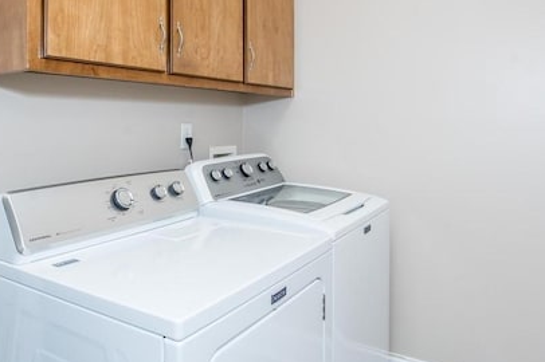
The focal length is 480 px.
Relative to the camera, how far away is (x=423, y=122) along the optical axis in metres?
2.11

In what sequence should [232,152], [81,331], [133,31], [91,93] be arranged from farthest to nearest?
[232,152] → [91,93] → [133,31] → [81,331]

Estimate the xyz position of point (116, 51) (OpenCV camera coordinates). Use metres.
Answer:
(-0.43, -0.35, 1.28)

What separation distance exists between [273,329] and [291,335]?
0.11 m

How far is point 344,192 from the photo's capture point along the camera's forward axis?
2.05m

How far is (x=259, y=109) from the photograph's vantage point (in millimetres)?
2479

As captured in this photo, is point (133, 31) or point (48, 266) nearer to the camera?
point (48, 266)

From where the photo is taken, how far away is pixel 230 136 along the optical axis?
7.93 feet

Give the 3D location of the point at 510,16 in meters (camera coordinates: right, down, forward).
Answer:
(0.89, -0.62, 1.95)

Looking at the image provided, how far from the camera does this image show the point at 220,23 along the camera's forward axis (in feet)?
5.66

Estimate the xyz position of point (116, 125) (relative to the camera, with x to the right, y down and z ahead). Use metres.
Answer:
(-0.58, -0.21, 1.72)

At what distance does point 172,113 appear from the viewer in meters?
2.01

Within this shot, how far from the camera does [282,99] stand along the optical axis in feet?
7.88

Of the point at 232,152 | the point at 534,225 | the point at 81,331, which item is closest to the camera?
the point at 81,331

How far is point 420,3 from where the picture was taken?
2090 millimetres

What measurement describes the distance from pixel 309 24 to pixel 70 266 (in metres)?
1.68

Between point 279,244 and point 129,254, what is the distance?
1.35ft

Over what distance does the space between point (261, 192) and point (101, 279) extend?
1.09 metres

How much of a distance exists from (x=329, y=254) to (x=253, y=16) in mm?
1053

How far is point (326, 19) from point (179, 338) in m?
1.83

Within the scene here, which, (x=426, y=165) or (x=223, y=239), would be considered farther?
(x=426, y=165)

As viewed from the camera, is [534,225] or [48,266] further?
[534,225]

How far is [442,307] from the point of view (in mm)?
2131
